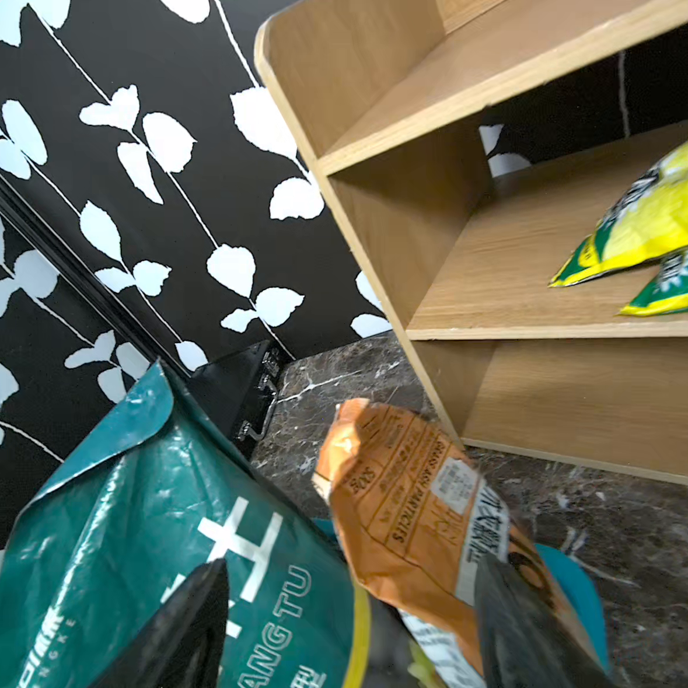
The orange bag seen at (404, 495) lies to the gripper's right.
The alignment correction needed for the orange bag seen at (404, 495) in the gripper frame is 2.5 centimetres right and 4.7 centimetres down.
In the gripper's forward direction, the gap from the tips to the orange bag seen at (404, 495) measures 7.1 centimetres.
